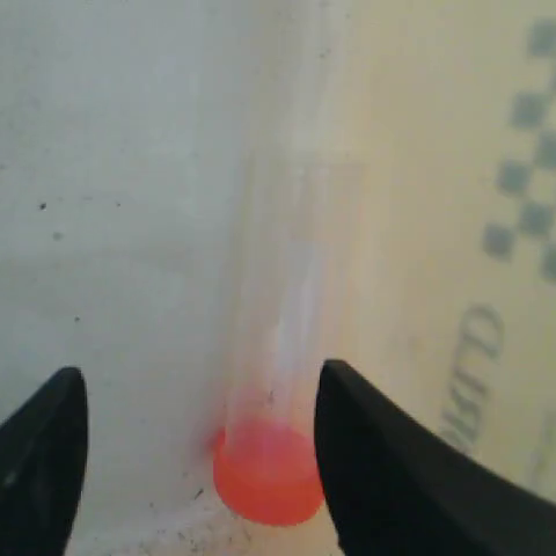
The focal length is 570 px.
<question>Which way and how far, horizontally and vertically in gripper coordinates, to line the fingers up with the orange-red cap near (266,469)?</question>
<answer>right 20 mm, then down 46 mm</answer>
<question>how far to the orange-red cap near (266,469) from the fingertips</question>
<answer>61 mm</answer>
